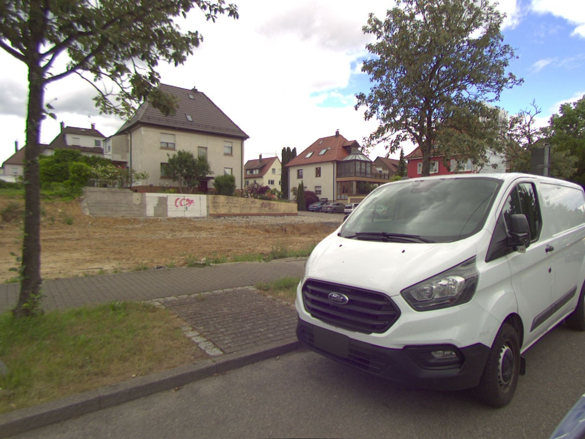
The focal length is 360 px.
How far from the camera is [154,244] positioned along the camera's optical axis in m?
13.0

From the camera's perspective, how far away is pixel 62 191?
28312mm

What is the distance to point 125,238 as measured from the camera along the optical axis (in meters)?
14.5

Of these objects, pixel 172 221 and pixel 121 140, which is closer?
pixel 172 221

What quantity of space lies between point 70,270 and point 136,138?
101ft

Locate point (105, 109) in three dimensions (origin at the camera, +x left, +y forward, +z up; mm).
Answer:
(2504, 4920, 1416)

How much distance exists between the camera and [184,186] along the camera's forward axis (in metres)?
36.8

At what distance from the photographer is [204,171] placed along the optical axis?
35468mm

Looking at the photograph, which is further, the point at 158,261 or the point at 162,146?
the point at 162,146

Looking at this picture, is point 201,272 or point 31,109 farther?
point 201,272

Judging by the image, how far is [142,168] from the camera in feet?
113

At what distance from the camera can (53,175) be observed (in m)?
33.5

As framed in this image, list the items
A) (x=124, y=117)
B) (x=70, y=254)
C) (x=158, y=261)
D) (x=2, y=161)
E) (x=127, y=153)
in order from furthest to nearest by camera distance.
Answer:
(x=2, y=161)
(x=127, y=153)
(x=70, y=254)
(x=158, y=261)
(x=124, y=117)

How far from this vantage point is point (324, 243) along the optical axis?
382 cm

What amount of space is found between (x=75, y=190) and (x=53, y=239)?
16.0m

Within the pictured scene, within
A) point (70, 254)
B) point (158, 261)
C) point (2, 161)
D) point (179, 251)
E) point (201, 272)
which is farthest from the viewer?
point (2, 161)

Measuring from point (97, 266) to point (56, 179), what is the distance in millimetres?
30832

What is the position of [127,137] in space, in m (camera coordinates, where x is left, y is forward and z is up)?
(16.97, 37.87, 8.15)

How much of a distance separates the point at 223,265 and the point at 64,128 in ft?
199

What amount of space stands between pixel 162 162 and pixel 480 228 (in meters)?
36.0

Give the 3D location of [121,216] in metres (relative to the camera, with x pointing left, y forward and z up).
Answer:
(13.62, 29.43, 0.21)

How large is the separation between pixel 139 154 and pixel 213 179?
24.7 ft

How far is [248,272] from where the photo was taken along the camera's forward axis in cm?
752
